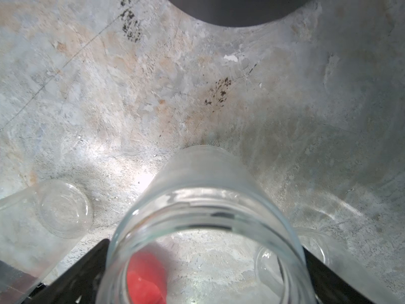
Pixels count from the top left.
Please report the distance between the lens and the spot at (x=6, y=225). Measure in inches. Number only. 6.5
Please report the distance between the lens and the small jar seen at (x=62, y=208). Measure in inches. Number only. 6.5
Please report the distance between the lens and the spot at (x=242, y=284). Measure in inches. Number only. 7.2
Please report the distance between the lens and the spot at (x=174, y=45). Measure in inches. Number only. 5.4
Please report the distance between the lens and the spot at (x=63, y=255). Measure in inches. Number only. 6.9
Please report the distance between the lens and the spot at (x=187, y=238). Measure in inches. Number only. 6.8
